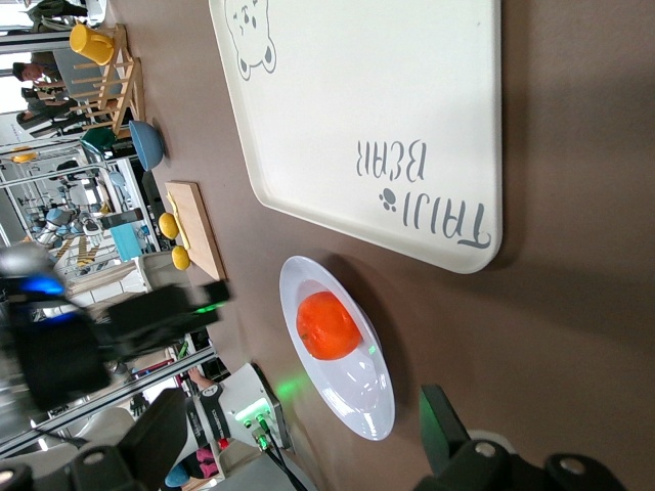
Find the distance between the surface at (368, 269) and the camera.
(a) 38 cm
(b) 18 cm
(a)
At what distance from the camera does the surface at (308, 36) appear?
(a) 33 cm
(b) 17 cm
(a)
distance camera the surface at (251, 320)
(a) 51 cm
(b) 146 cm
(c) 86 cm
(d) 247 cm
(c)
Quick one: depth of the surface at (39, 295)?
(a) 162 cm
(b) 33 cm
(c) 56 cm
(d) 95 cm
(b)
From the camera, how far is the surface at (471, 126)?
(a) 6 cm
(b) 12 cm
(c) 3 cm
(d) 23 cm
(d)
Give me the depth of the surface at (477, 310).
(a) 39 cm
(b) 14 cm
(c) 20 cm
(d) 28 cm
(d)
